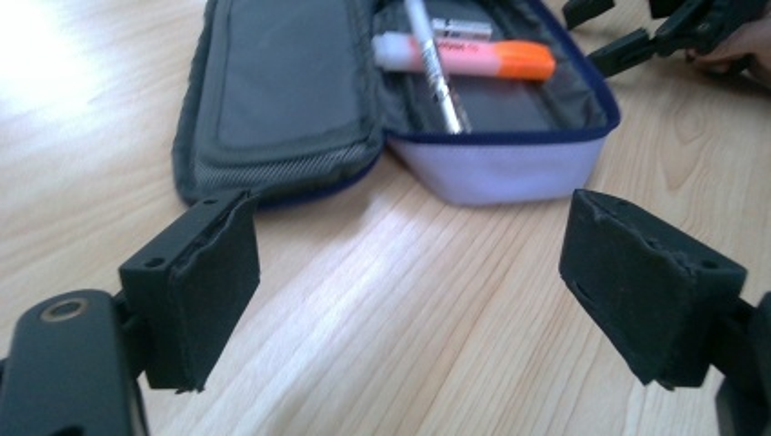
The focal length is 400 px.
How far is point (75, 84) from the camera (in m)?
0.223
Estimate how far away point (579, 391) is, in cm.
16.0
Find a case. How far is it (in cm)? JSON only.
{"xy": [295, 111], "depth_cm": 19.9}
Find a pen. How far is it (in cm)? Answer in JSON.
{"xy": [457, 122], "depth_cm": 21.2}
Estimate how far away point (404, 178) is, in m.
0.216
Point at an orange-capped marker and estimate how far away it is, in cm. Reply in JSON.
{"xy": [506, 59], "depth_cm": 25.4}
